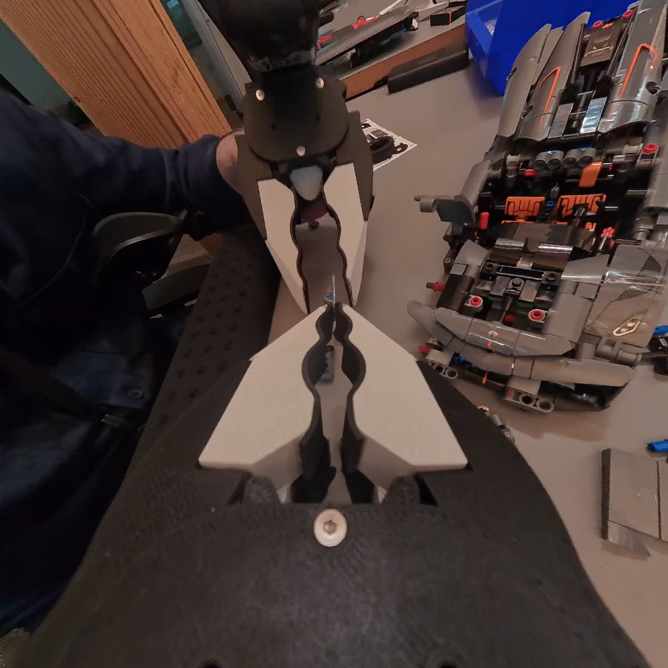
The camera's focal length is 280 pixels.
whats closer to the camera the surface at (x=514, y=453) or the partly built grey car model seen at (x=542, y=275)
surface at (x=514, y=453)
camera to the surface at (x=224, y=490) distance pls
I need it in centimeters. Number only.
5.8
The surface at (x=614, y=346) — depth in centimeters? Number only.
13.9
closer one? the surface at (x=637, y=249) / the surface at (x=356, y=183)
surface at (x=637, y=249)
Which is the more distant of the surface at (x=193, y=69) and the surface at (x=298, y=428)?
surface at (x=193, y=69)
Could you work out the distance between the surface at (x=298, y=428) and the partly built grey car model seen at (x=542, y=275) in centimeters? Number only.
17.6
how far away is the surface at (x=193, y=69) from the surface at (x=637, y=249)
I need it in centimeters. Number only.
79.3
